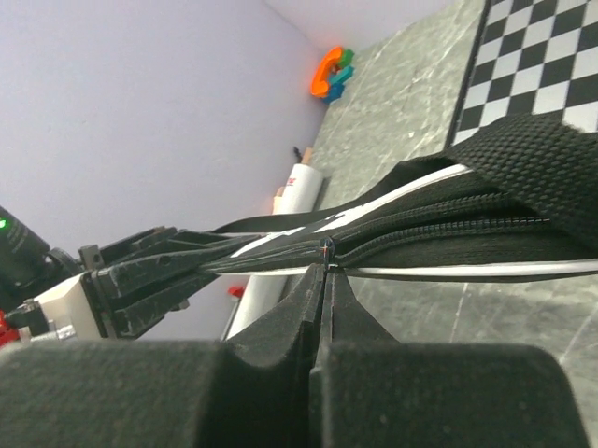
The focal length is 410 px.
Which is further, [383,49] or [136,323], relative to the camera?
[383,49]

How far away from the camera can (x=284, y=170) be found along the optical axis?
37.40 inches

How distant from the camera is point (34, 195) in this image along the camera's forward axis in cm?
72.1

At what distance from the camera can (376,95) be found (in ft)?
2.580

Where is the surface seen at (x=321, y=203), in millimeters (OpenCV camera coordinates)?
(46, -41, 796)

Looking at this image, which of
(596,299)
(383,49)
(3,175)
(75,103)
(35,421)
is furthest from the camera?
(383,49)

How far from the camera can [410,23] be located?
783 millimetres

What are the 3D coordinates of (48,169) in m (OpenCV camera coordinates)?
(-0.422, -0.093, 0.729)

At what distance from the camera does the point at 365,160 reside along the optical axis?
725 millimetres

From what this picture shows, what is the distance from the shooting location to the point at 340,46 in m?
0.947

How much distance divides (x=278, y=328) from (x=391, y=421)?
0.196 ft

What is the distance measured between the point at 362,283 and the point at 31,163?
1.910 feet

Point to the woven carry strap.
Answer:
(555, 177)

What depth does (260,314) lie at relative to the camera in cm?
75.7

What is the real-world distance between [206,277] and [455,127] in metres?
0.389

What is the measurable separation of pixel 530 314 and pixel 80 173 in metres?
0.738

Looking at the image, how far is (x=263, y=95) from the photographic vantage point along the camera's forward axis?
3.018ft

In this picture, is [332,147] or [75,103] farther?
[332,147]
